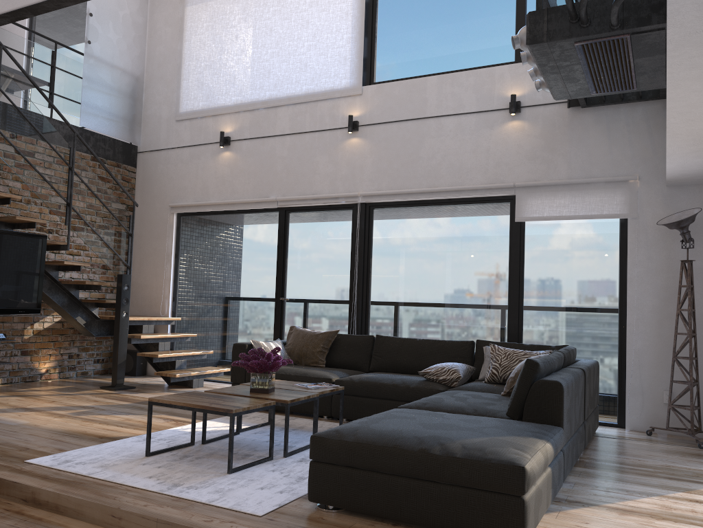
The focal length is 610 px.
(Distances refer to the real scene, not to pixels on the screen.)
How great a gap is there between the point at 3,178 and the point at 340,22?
395 centimetres

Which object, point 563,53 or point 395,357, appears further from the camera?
point 395,357

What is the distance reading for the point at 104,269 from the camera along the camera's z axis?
7530 mm

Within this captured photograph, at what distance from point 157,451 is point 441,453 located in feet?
6.42

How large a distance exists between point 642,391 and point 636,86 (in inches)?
99.3

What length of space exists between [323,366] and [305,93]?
10.2ft

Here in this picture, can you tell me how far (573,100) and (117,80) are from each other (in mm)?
5434

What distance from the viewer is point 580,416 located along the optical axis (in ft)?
13.0

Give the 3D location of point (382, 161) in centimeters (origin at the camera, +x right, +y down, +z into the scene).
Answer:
(32, -117, 634)

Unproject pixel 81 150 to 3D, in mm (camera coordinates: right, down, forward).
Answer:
(-3204, -1451, 7220)

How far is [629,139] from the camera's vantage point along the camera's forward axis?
5263 mm

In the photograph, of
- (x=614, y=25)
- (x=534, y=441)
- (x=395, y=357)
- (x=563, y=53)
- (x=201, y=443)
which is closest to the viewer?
(x=534, y=441)

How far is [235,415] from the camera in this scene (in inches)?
133

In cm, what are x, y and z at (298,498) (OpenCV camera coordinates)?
(-26, 110, 298)

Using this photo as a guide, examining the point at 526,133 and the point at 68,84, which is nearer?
the point at 526,133

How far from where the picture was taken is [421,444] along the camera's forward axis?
2.65 meters

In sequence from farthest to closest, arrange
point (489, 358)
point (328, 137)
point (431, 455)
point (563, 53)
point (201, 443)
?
1. point (328, 137)
2. point (489, 358)
3. point (201, 443)
4. point (563, 53)
5. point (431, 455)

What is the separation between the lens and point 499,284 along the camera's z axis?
5.78 meters

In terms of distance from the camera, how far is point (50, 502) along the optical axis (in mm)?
2947

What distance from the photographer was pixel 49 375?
6864mm

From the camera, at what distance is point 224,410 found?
133 inches

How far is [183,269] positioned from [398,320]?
295cm

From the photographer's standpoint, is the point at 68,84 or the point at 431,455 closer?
the point at 431,455
